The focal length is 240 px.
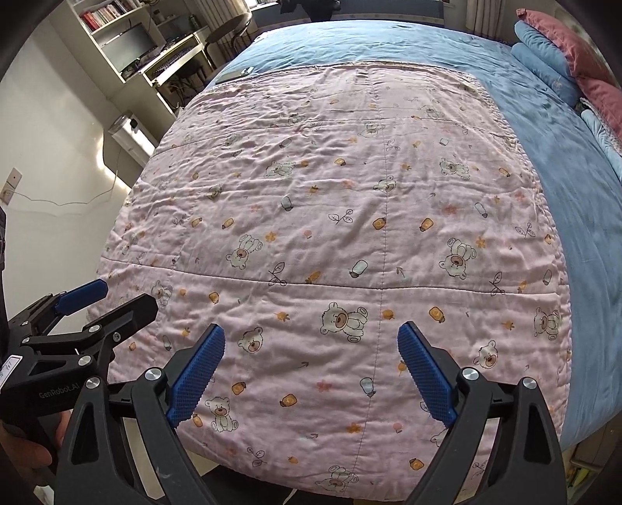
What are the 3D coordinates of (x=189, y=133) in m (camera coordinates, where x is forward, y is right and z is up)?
(0.562, -0.353, 0.375)

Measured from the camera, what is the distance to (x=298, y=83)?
0.544 metres

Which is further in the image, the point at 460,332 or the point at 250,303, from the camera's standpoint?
the point at 250,303

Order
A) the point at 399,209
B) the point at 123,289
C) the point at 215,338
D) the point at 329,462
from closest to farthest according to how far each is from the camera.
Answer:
the point at 215,338 → the point at 329,462 → the point at 399,209 → the point at 123,289

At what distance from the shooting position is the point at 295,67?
0.604 meters

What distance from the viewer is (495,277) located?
10.22 inches

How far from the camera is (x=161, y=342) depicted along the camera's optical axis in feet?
1.095

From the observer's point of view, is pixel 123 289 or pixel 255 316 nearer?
pixel 255 316

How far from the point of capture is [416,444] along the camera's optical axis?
211 mm

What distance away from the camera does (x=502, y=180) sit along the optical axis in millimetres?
305

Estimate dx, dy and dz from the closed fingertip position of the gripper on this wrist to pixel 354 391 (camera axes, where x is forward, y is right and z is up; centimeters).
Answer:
(12.9, 5.5, -12.4)

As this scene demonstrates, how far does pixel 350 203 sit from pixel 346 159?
102 millimetres

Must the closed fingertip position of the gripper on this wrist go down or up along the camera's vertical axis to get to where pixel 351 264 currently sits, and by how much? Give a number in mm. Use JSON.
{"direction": "up", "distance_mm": 32}

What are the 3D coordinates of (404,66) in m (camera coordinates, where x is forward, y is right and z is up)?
(0.501, 0.288, 0.594)

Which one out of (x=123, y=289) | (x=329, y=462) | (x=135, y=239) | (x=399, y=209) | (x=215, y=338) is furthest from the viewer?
(x=135, y=239)

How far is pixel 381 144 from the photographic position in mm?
393

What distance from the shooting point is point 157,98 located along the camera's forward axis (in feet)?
3.216

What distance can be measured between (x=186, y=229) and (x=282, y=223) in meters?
0.196

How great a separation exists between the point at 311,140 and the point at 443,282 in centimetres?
35.3

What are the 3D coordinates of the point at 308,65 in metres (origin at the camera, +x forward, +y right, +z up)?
(0.598, -0.003, 0.653)

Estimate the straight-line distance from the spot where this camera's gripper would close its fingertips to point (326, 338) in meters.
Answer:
0.173

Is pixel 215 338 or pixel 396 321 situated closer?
pixel 215 338

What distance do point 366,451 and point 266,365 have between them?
0.584 ft

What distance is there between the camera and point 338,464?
0.226 m

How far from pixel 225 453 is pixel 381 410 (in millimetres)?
237

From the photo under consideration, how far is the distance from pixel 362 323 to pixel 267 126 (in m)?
0.465

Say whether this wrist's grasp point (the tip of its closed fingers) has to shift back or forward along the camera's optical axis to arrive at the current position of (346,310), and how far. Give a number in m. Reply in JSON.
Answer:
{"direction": "forward", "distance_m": 0.169}
